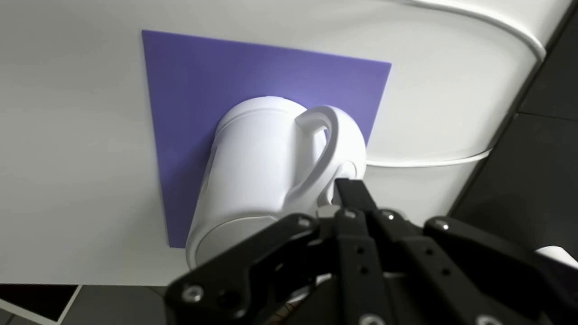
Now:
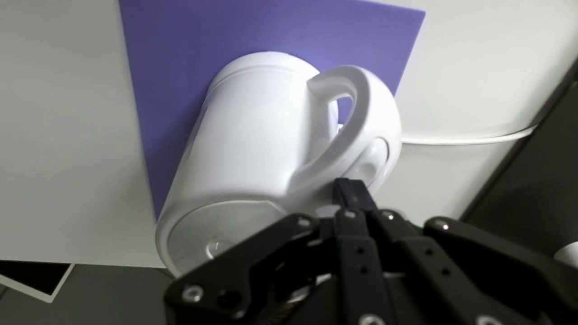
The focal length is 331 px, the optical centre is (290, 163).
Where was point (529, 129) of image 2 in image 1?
[486, 152]
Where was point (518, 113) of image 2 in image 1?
[475, 139]
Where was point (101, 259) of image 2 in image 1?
[115, 281]
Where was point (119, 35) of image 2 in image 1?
[143, 87]
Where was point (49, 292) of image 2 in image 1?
[56, 317]
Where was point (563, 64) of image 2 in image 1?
[506, 100]
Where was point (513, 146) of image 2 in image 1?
[475, 166]
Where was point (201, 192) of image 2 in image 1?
[220, 213]
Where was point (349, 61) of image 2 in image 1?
[332, 102]
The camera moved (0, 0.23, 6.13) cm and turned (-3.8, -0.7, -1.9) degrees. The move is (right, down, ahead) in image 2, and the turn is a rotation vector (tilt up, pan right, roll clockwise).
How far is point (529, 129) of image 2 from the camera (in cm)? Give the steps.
In image 1: (486, 152)
Lens distortion: small
Without the rotation = (486, 152) rotated by (3.8, 0.7, 1.9) degrees = (493, 136)
Disparity in x = 493 - 529 = -36 px
Pixels from centre = 493 - 290 = 203 px
Depth = (focal length · move right - pixels from centre · move ahead) / disparity = (331 · 0 - 203 · 6.13) / (-36) = (0 - 1244.39) / (-36) = -1244.39 / (-36) = 34.6 cm
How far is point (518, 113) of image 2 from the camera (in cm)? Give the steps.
In image 1: (475, 139)
Lens distortion: small
Without the rotation = (475, 139) rotated by (3.8, 0.7, 1.9) degrees = (483, 123)
Disparity in x = 483 - 518 = -35 px
Pixels from centre = 483 - 290 = 193 px
Depth = (focal length · move right - pixels from centre · move ahead) / disparity = (331 · 0 - 193 · 6.13) / (-35) = (0 - 1183.09) / (-35) = -1183.09 / (-35) = 33.8 cm
